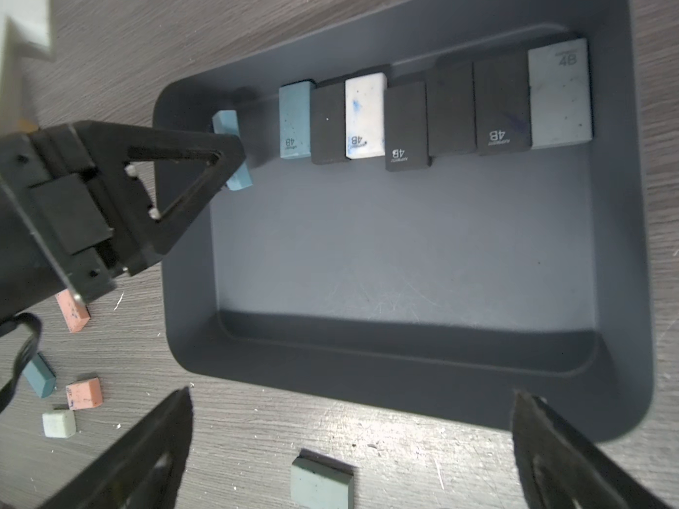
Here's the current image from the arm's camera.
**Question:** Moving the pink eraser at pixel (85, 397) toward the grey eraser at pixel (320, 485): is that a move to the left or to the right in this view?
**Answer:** right

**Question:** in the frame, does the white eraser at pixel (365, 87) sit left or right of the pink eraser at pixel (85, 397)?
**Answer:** right

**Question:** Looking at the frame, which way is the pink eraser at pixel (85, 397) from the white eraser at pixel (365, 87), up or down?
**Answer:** down

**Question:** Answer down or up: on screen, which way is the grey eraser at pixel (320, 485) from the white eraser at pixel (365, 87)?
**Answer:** down

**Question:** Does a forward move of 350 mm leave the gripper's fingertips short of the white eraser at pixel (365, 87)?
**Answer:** no

